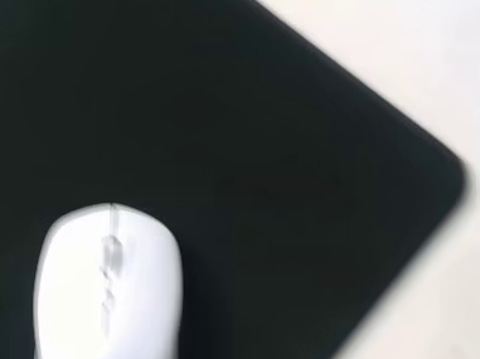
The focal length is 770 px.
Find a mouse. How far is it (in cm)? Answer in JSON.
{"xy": [107, 294], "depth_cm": 31.6}
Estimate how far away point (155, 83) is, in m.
0.358
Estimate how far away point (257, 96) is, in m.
0.360
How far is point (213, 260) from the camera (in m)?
0.359
